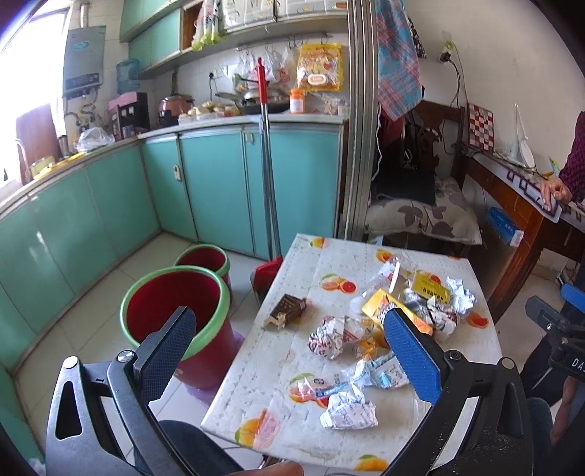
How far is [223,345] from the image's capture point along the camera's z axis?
41.3 centimetres

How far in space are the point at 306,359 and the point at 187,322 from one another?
30.4 cm

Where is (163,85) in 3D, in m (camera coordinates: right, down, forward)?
(-1.108, -1.380, 1.419)

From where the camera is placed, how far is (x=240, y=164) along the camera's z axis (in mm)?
973

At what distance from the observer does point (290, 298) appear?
0.44 metres

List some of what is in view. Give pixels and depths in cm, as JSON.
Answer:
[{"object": "brown box", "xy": [287, 311], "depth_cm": 41.4}, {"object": "red broom", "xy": [267, 175], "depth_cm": 79.0}, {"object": "crumpled paper ball", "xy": [347, 412], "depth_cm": 21.4}]

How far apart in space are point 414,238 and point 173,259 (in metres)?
1.34

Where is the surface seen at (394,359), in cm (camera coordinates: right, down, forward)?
(17.1, 19.2, 29.8)

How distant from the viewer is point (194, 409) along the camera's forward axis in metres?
0.58

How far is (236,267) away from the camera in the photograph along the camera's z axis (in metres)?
1.23

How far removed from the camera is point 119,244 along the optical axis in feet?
3.94

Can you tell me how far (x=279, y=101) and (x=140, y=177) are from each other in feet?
3.44

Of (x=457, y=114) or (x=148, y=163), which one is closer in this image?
(x=457, y=114)

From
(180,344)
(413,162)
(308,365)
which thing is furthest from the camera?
(413,162)

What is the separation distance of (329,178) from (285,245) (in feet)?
1.37

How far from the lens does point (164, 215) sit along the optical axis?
1.42 metres

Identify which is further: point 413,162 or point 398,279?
point 413,162

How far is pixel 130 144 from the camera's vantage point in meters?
1.08
